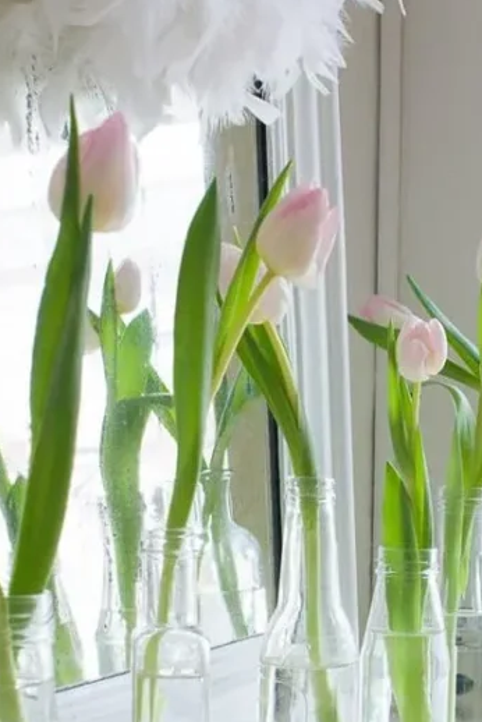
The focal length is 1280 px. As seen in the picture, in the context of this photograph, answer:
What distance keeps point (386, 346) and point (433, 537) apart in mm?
142

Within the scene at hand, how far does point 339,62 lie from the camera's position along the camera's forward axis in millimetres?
872

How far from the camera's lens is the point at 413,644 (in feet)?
2.58

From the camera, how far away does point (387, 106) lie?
1266 millimetres

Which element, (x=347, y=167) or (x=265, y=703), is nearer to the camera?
(x=265, y=703)

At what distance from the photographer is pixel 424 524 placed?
2.68ft

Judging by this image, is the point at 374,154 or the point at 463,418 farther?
the point at 374,154

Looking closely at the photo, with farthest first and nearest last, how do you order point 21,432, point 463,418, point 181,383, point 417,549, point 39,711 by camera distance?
point 463,418, point 417,549, point 21,432, point 181,383, point 39,711

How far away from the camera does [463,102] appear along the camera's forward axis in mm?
1242

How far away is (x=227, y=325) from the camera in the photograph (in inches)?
24.7

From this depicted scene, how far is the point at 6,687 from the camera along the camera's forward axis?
478 mm

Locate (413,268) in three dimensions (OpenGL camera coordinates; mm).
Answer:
(167, 89, -1257)

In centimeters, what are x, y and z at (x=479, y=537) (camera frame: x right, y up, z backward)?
(17, -13, -90)

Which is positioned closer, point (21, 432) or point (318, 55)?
point (21, 432)

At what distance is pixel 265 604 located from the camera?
89 centimetres

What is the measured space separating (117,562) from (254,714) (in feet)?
0.57

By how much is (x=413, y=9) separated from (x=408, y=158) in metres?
0.14

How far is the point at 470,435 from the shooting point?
0.94m

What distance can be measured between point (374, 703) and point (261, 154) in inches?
15.1

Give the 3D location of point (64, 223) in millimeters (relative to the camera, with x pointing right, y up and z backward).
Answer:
(-66, 51, -483)

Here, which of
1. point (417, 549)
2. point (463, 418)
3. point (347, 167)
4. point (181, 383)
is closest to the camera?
point (181, 383)

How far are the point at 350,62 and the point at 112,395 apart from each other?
600 mm

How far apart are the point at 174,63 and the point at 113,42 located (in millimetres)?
42
